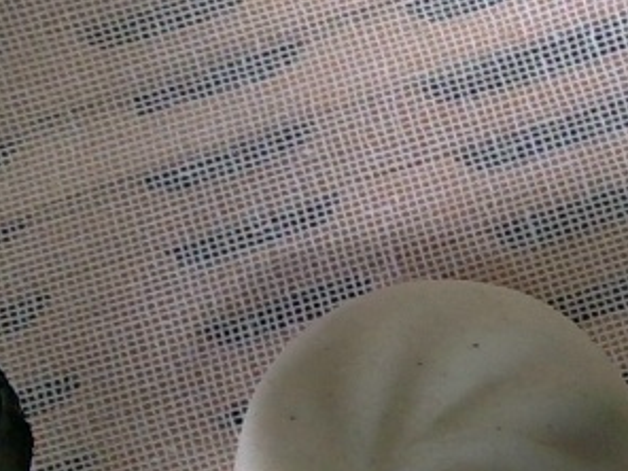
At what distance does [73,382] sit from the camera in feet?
0.43

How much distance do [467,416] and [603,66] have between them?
0.226 ft

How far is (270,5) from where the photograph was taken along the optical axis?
0.14 meters

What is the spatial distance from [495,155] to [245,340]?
0.162 ft

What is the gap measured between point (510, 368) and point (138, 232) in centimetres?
6.4

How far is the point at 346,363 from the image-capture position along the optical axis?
103 millimetres

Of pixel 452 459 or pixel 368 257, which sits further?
pixel 368 257

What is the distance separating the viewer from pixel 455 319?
10.5 centimetres

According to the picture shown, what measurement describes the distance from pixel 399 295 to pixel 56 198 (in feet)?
0.20

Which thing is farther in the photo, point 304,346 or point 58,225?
point 58,225

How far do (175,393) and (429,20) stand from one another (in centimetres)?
7.2

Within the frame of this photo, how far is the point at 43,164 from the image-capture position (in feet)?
0.44

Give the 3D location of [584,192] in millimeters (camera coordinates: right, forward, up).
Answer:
(43, 135, 7)

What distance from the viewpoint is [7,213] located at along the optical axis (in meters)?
0.14

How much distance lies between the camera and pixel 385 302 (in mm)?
109

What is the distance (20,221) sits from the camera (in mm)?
135

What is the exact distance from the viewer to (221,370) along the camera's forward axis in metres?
0.13

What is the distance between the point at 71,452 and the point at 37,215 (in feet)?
0.12

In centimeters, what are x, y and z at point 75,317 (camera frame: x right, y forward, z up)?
(-3.8, 13.2, -1.3)

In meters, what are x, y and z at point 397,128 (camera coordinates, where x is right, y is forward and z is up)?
(0.013, 0.137, 0.017)
